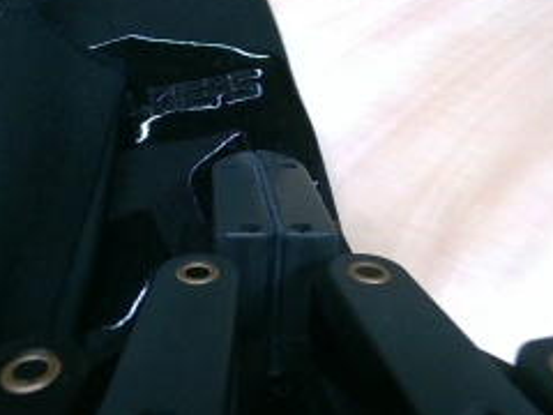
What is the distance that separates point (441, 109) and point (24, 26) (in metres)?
0.11

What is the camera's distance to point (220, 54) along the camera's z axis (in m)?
0.12

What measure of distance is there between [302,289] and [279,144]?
38 mm

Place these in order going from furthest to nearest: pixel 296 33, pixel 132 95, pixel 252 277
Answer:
pixel 296 33 > pixel 132 95 > pixel 252 277

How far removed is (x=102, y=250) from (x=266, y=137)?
0.142ft

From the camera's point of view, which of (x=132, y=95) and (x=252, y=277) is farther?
(x=132, y=95)

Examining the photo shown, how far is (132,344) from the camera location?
0.06 m

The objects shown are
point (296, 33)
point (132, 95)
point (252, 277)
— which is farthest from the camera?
point (296, 33)

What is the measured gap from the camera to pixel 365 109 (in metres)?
0.13

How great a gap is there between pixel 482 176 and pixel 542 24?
57 mm

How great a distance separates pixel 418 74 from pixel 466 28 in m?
0.02

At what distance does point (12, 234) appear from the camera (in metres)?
0.09

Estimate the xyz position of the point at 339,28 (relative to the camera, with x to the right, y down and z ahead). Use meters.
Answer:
(0.017, -0.050, 0.141)

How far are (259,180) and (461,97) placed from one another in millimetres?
71

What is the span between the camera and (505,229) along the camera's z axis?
12.8 centimetres

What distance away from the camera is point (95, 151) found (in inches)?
3.96

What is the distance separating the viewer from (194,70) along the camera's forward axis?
0.12 m

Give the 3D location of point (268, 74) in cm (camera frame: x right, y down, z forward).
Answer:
(-0.2, -3.1, 11.9)

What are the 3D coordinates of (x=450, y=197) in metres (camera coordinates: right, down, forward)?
(0.042, -0.003, 0.128)

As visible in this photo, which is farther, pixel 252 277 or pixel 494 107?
pixel 494 107

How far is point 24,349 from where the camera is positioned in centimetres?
6.0

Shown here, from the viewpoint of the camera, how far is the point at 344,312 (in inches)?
2.81

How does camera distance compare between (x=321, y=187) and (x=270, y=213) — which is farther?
(x=321, y=187)
